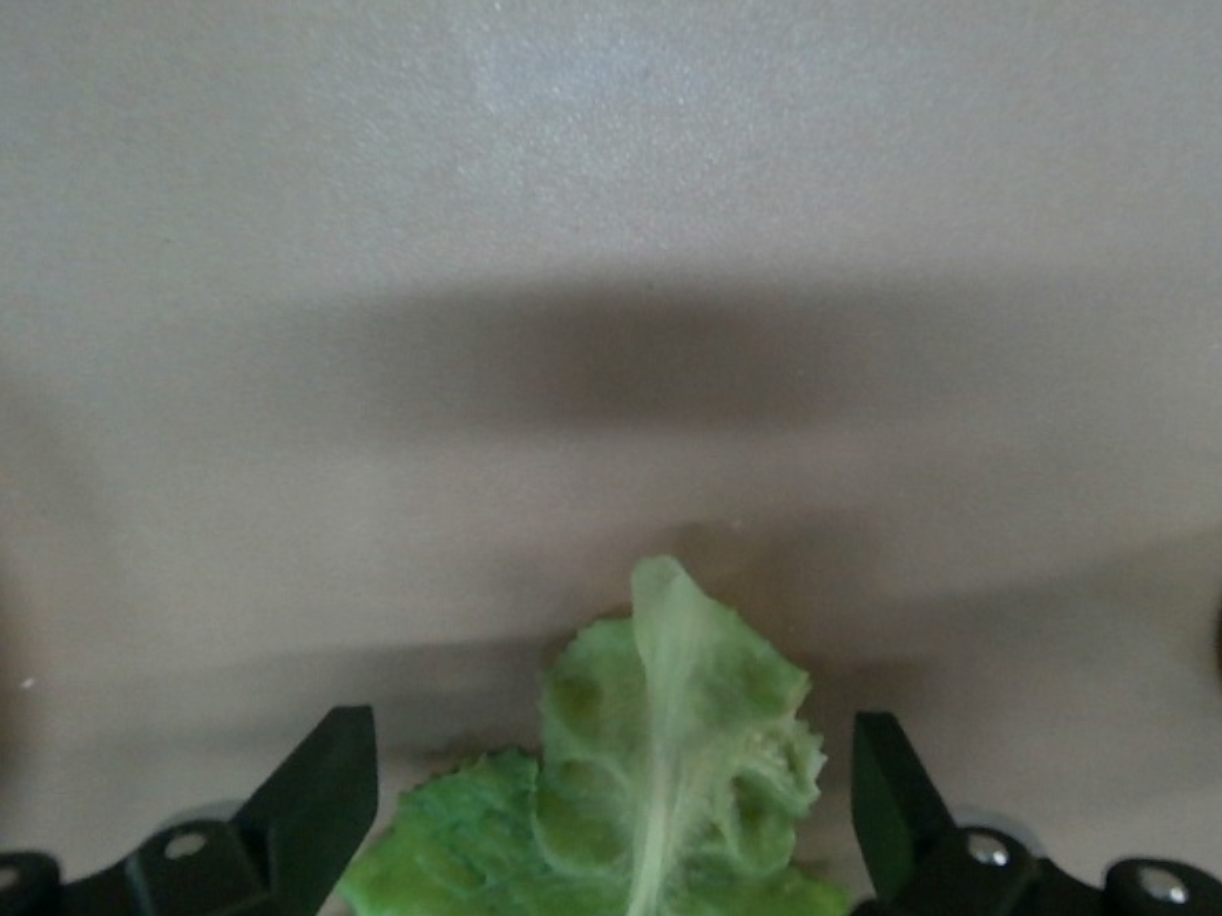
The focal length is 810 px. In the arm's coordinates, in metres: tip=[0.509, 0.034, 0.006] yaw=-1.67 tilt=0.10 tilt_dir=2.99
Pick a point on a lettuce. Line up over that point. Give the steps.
Lettuce: at (650, 826)
Where the gripper would land: (622, 732)
Error right in the picture ~ 0.005 m
Error up in the picture ~ -0.020 m
Picture right, in the arm's axes = (cos(yaw), sin(yaw)) = (cos(-1.67), sin(-1.67)) = (-0.099, -0.995)
Picture up, in the arm's axes = (-sin(yaw), cos(yaw)) = (0.995, -0.099)
Move = error right * picture right + error up * picture up = 0.005 * (-0.099, -0.995) + (-0.020) * (0.995, -0.099) = (-0.020, -0.003) m
Target = tip + move = (0.509, 0.034) + (-0.020, -0.003) = (0.489, 0.031) m
Distance to move = sqrt((-0.020)**2 + (-0.003)**2) = 0.02022 m
Lined up before moving (within 0.02 m)? 0.02022 >= 0.02, so no
